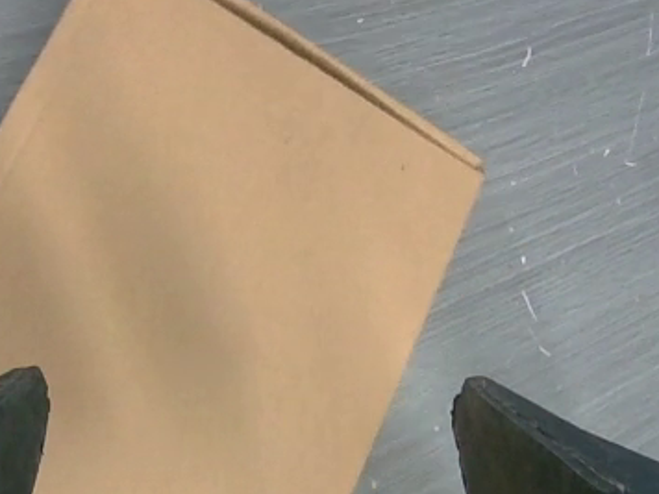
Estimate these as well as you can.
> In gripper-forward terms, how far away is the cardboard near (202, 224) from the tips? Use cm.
Something like 11.1 cm.
